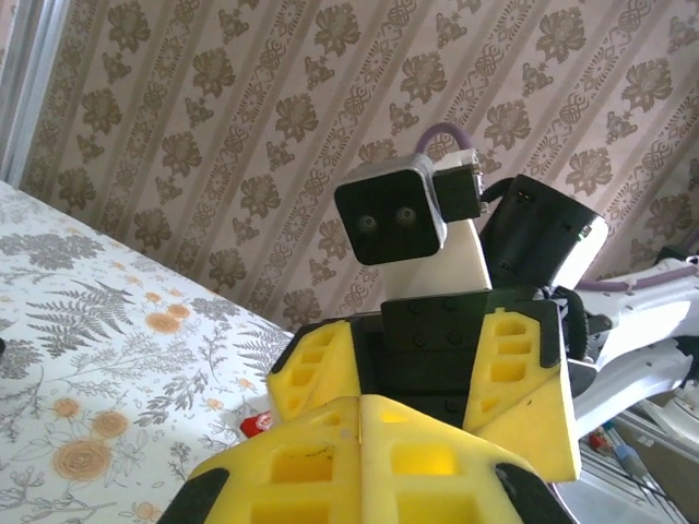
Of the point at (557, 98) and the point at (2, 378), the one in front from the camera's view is the point at (2, 378).
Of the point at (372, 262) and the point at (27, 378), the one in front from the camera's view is the point at (372, 262).
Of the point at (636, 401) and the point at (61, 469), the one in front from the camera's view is the point at (61, 469).
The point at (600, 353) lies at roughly 31.9 cm from the camera.
